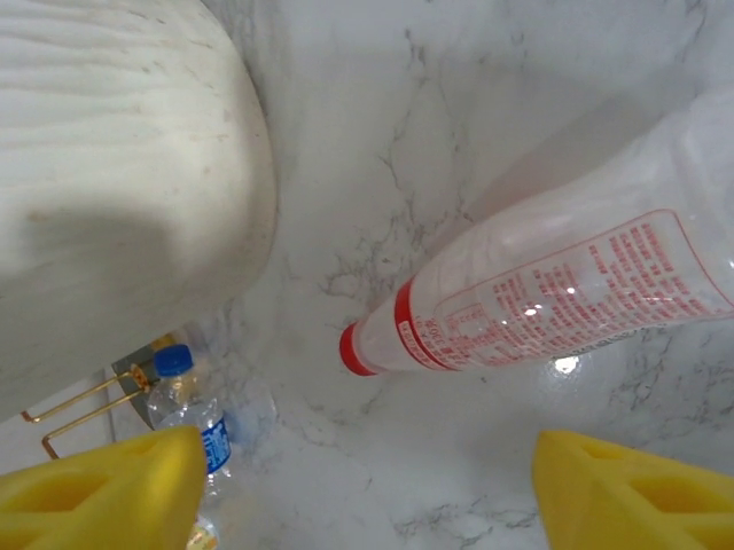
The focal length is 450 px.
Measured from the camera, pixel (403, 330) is 181 mm away.
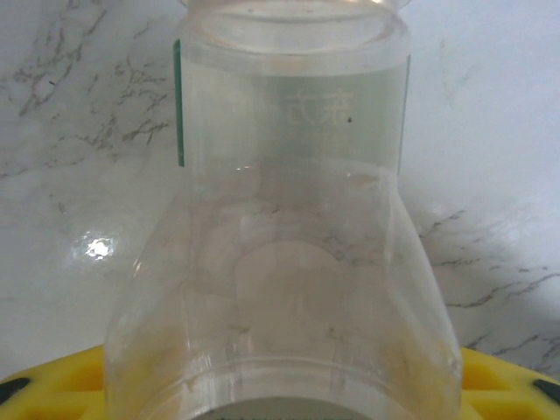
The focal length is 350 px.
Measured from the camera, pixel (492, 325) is 109 mm away.
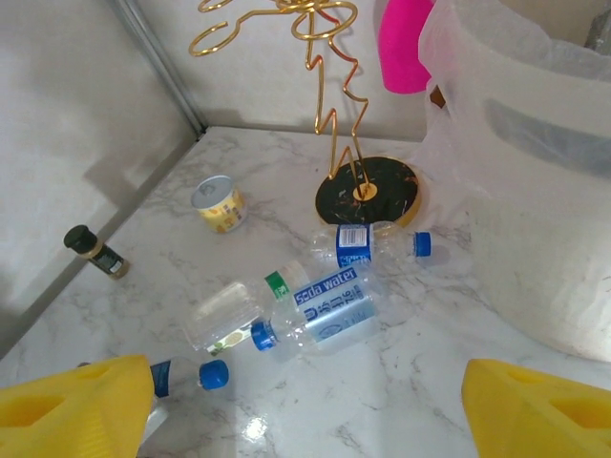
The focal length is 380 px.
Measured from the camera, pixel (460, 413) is 355 mm away.
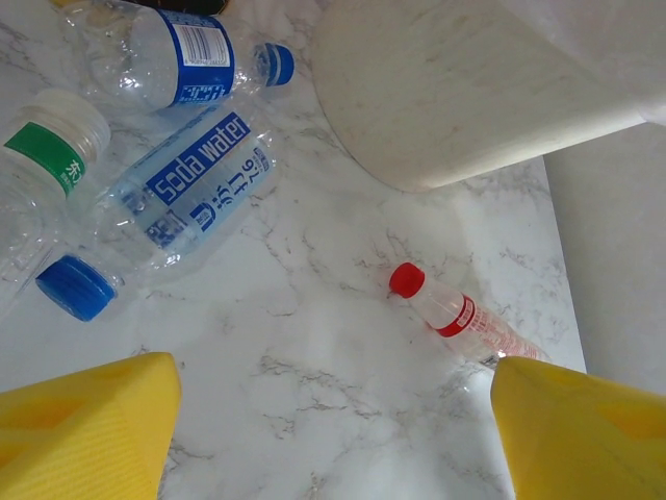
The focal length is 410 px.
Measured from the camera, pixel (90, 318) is 201 mm away.
